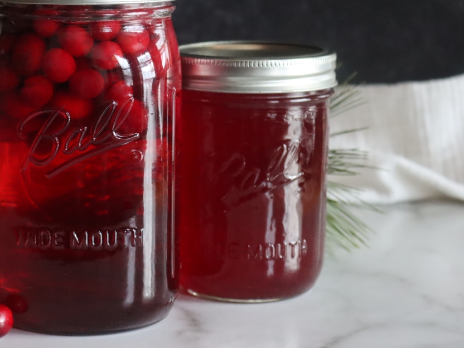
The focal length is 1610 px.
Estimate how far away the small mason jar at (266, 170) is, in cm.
78.1
